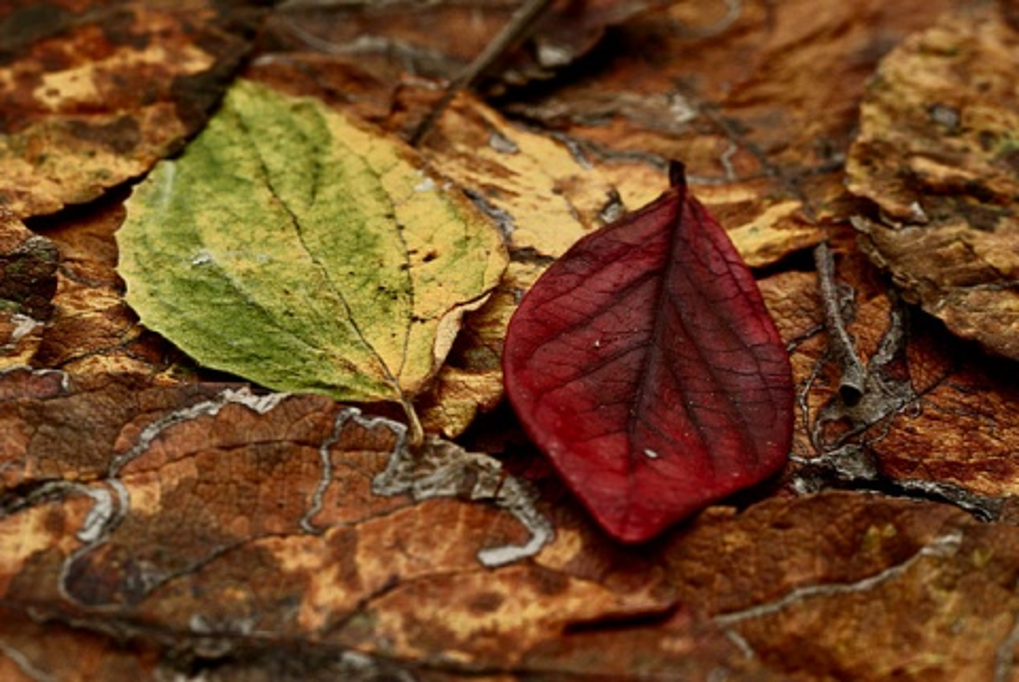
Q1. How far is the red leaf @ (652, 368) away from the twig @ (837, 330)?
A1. 2.9 centimetres.

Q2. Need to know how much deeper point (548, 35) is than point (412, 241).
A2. 5.8 centimetres.

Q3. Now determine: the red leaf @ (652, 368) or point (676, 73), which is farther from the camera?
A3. Point (676, 73).

